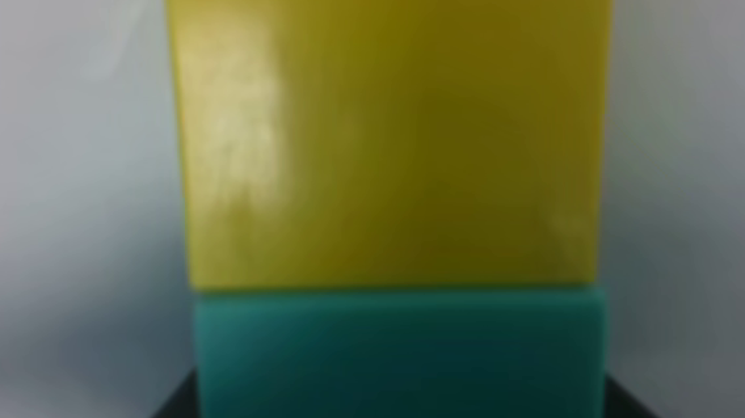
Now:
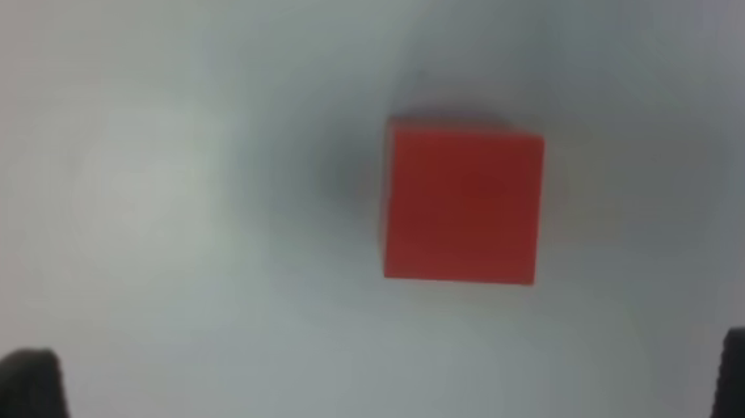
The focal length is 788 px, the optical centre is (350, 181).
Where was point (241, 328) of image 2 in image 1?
out of view
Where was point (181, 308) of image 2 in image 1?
out of view
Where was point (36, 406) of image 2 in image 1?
on the gripper
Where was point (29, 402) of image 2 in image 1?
on the gripper
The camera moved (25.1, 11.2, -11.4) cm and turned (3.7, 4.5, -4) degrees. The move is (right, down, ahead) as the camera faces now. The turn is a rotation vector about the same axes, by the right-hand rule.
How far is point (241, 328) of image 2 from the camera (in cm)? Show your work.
In image 1: out of view, so can't triangulate
Estimated depth ≈ 23.5 cm
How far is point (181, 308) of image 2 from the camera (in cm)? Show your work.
In image 1: out of view, so can't triangulate
Estimated depth ≈ 23.4 cm
